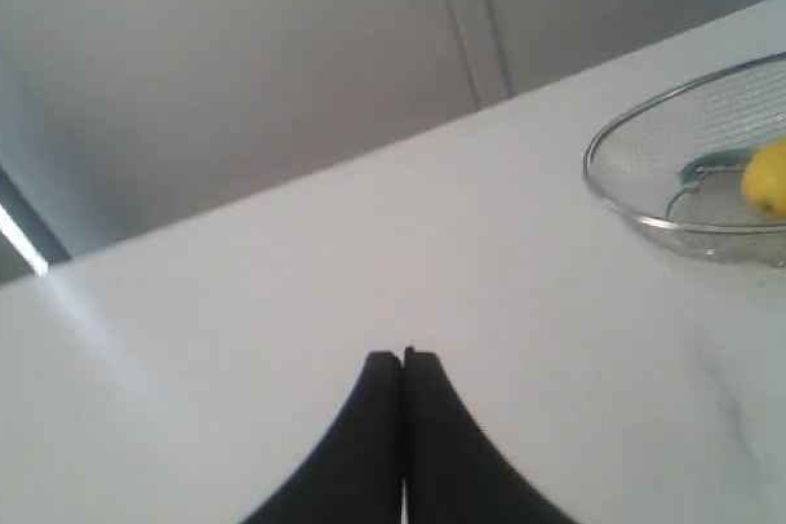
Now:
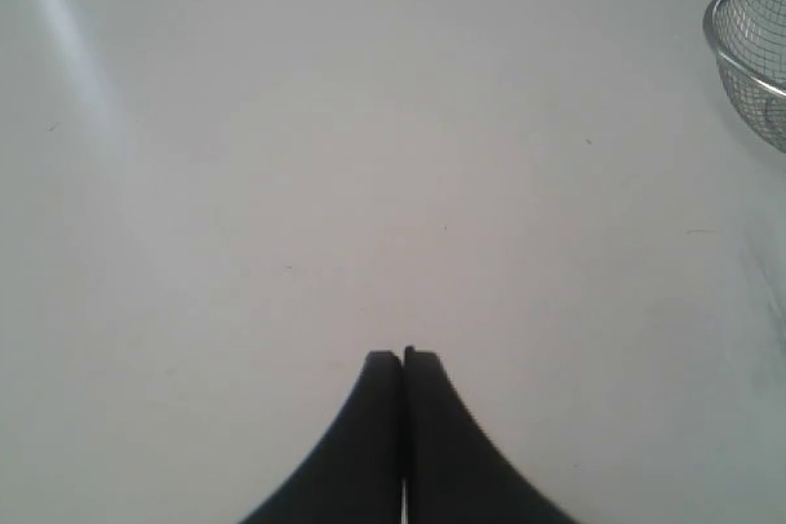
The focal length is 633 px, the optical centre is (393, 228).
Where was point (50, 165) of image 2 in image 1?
[83, 460]
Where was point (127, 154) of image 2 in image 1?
[146, 428]
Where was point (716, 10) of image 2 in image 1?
[591, 163]
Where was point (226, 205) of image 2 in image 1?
[240, 453]
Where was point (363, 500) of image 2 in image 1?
on the gripper
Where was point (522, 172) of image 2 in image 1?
[480, 342]
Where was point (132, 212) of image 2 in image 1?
[161, 486]
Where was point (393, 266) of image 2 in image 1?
hidden
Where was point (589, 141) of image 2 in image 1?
[529, 295]
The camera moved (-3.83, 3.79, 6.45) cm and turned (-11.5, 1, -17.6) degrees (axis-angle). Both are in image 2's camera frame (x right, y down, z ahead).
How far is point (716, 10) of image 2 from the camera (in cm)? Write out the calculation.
In image 1: (591, 163)
Lens distortion: small
With the camera's turn undone = (591, 163) rotated by (11.5, -1, 17.6) degrees = (615, 97)
Shift in x = 615 − 716 = -101 px
Pixels from centre = 615 − 393 = 222 px
Depth = (focal length × move right − pixels from centre × move ahead) / shift = (633 × (-3.83) − 222 × 6.45) / (-101) = (-2424.39 − 1431.9) / (-101) = -3856.29 / (-101) = 38.2 cm
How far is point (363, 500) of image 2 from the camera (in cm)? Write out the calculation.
In image 1: it moves with the camera, so can't triangulate
Depth ≈ 7.1 cm
